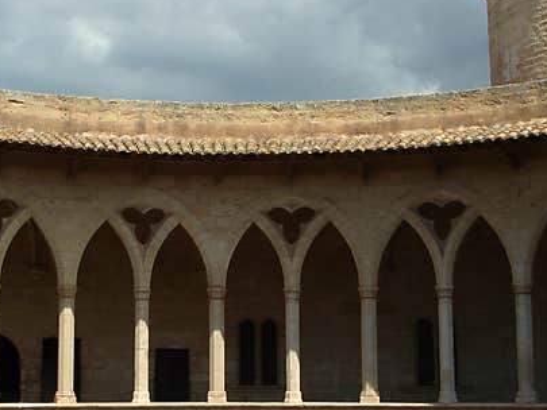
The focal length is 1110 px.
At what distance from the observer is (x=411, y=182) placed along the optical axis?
2085 cm

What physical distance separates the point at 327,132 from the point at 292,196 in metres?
2.20

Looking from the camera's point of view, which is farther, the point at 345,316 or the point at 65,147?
the point at 345,316

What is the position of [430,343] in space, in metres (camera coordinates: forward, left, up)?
(23.46, -3.28, -2.91)

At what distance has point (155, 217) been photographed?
2119cm

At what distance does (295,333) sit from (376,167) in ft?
11.5

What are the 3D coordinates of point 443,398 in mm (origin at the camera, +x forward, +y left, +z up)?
(20036, -3049, -3486)

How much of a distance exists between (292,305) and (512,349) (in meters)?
4.90

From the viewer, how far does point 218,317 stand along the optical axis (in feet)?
69.1

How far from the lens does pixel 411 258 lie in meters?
23.8

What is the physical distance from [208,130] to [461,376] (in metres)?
7.30

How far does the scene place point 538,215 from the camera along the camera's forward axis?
65.2ft

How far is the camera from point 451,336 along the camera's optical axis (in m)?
20.4

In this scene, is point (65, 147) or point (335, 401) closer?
point (65, 147)

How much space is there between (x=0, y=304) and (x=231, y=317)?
497cm

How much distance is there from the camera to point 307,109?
2302 centimetres

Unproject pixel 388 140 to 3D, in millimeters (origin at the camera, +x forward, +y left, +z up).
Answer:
(20449, -2085, 1166)

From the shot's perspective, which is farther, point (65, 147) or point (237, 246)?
point (237, 246)

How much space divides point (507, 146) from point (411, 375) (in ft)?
20.2

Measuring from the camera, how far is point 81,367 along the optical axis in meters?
23.3

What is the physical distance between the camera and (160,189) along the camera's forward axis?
830 inches
